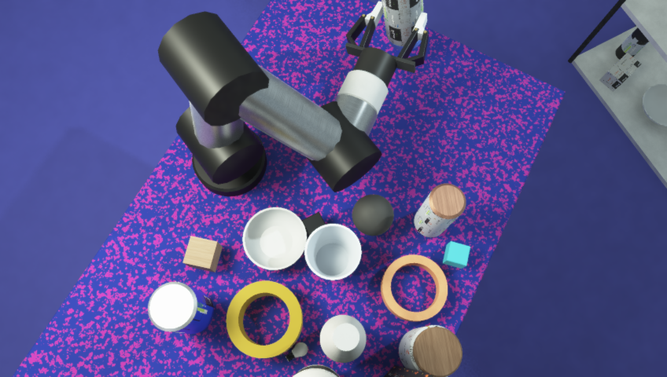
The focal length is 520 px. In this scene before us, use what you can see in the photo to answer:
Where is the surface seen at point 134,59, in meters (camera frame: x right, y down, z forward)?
(-0.688, -0.449, 1.794)

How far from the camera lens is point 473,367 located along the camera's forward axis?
4.973 feet

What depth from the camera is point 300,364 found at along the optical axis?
2.594 ft

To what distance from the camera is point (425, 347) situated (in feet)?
2.22

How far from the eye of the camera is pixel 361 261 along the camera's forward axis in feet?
2.75

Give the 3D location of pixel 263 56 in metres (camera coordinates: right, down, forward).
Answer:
(-0.127, -0.241, 0.947)

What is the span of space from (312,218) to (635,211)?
1.31 m

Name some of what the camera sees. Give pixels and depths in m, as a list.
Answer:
- cube [456, 254]: 0.814 m
- bottle [343, 338]: 0.581 m
- jar [401, 20]: 0.806 m
- bulb [297, 351]: 0.778 m

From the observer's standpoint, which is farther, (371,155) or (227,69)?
(371,155)

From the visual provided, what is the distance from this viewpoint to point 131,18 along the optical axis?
1843mm

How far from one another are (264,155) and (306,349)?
31.7 centimetres

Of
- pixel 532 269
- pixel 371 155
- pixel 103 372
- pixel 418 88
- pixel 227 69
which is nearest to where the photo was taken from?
pixel 227 69

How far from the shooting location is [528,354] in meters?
1.53

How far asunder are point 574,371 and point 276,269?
1147 millimetres

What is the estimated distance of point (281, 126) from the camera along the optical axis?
2.194 feet

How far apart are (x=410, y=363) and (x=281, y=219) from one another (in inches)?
11.91

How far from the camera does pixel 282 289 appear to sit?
77.6 centimetres

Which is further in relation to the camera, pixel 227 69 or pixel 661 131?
pixel 661 131
